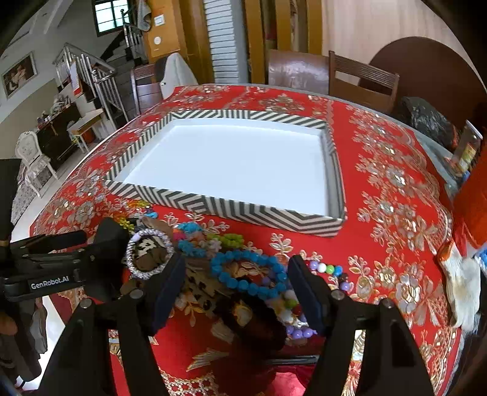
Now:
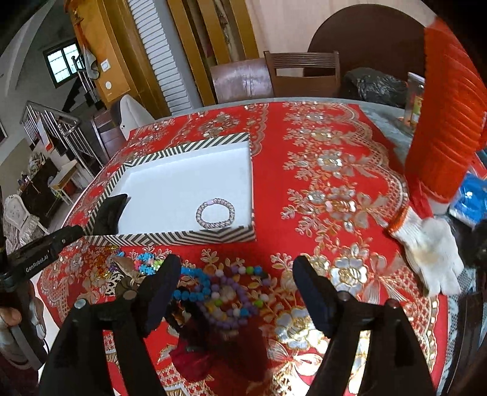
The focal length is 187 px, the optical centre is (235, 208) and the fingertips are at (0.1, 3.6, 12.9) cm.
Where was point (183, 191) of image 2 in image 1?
[245, 159]
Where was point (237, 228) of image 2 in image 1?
[329, 219]
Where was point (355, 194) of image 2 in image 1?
[415, 215]
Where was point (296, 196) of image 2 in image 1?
[370, 201]
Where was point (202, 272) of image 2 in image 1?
[276, 261]
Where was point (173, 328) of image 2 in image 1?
[227, 327]
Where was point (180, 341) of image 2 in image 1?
[232, 347]
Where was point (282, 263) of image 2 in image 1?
[358, 267]
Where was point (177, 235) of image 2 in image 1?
[249, 208]
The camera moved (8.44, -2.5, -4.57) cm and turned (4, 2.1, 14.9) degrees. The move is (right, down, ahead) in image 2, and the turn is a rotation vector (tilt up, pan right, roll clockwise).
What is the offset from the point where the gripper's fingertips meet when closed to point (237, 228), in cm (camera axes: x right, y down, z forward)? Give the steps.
In image 1: (329, 219)
Lens distortion: too large to triangulate
Depth ≈ 21.0 cm
Right of the camera = (x - centre x) · depth / focal length = (237 - 235) · 21.0 / 187 = 0.2 cm
Down from the camera = (y - centre y) · depth / focal length = (228 - 208) · 21.0 / 187 = 2.2 cm
From the fingertips = (right, down, depth) - fingertips = (0.2, 2.2, 21.0) - (0.1, 3.6, 12.9) = (0.1, -1.4, 8.1) cm
Between the fingers? no
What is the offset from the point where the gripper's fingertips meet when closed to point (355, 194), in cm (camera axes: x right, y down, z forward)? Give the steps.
In image 1: (415, 215)
Lens distortion: too large to triangulate
Depth ≈ 24.2 cm
Right of the camera ≈ 18.4 cm
Down from the camera ≈ -2.2 cm
From the fingertips = (right, down, depth) - fingertips = (18.4, -2.2, 24.2) - (0.1, 3.6, 12.9) = (18.3, -5.8, 11.3) cm
Between the fingers? no
